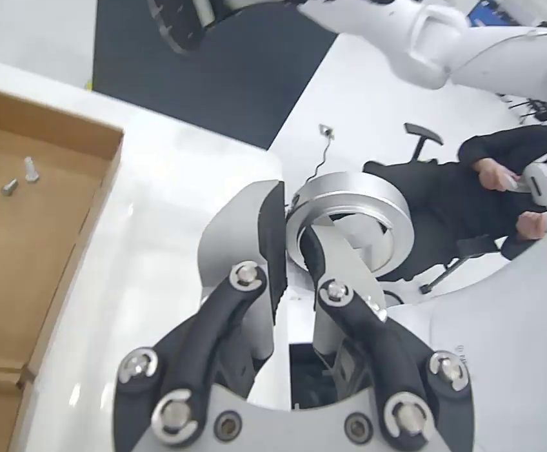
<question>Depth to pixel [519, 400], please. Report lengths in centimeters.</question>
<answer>Roughly 29.0 centimeters</answer>
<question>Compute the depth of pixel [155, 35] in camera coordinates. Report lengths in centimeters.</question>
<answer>Roughly 101.7 centimeters</answer>
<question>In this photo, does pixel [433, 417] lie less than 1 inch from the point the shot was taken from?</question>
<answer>No</answer>
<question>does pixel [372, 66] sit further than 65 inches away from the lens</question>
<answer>Yes</answer>
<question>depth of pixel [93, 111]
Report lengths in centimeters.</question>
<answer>Roughly 52.2 centimeters</answer>
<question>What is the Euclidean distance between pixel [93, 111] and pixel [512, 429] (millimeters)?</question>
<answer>Roughly 721 millimeters</answer>
